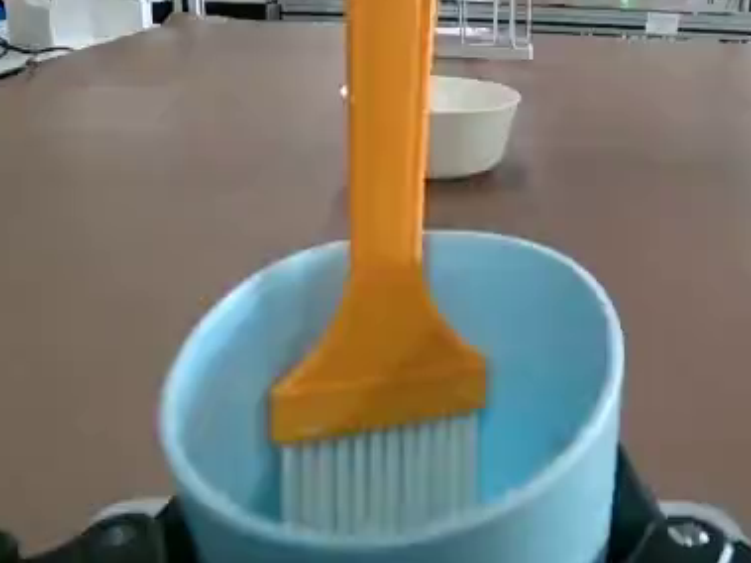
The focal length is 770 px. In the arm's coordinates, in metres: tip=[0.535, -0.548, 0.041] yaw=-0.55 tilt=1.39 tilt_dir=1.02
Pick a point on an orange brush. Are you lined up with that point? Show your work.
Orange brush: at (385, 230)
Spot straight below the gripper: (432, 446)
Gap right in the image ≈ -0.007 m
Gap up in the image ≈ -0.019 m, after correcting for the viewing angle (in raw pixels, the point is above the landing spot)
Image right, in the arm's axes = (cos(yaw), sin(yaw)) = (cos(-0.55), sin(-0.55)) = (0.853, -0.523)
Image up, in the arm's axes = (-sin(yaw), cos(yaw)) = (0.523, 0.853)
Move = gap right × image right + gap up × image up = -0.007 × (0.853, -0.523) + (-0.019) × (0.523, 0.853) = (-0.016, -0.013) m
Goal = tip + move = (0.535, -0.548) + (-0.016, -0.013) = (0.519, -0.561) m
Distance to move = √((-0.016)² + (-0.013)²) = 0.021 m
Lined up (within 0.02 m)? 0.021 ≥ 0.02, so no
